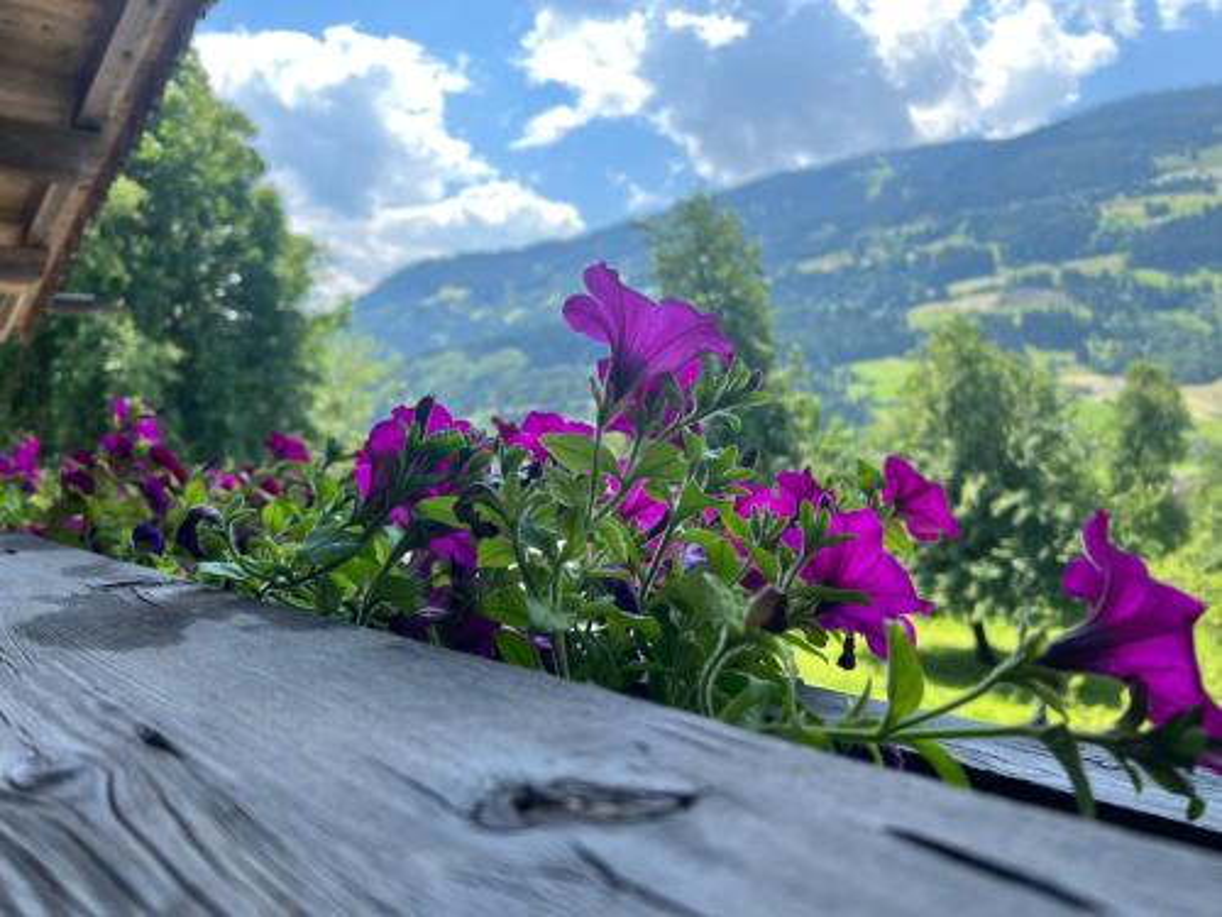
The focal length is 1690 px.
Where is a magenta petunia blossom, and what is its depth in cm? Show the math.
Location: (641, 331)
Endpoints: (568, 301), (729, 360)
Apparent size = √((729 − 568)² + (360 − 301)²) = 171 px
Actual size ≈ 6.3 cm
Depth = focal length × actual size ÷ apparent size = 1690 × 6.3 ÷ 171 = 62.3 cm
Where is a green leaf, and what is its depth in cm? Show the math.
Location: (903, 676)
Endpoints: (900, 624), (903, 717)
Apparent size = √((903 − 900)² + (717 − 624)²) = 93 px
Actual size ≈ 2.6 cm
Depth = focal length × actual size ÷ apparent size = 1690 × 2.6 ÷ 93 = 47.2 cm
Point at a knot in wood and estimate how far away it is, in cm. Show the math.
Location: (575, 805)
Endpoints: (475, 808), (695, 800)
Apparent size = √((695 − 475)² + (808 − 800)²) = 220 px
Actual size ≈ 5.5 cm
Depth = focal length × actual size ÷ apparent size = 1690 × 5.5 ÷ 220 = 42.2 cm
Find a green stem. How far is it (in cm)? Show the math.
Location: (956, 700)
Endpoints: (888, 732), (1013, 666)
Apparent size = √((1013 − 888)² + (732 − 666)²) = 141 px
Actual size ≈ 3.9 cm
Depth = focal length × actual size ÷ apparent size = 1690 × 3.9 ÷ 141 = 46.7 cm
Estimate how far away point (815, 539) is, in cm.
59.3
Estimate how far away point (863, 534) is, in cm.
61.9
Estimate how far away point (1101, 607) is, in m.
0.496
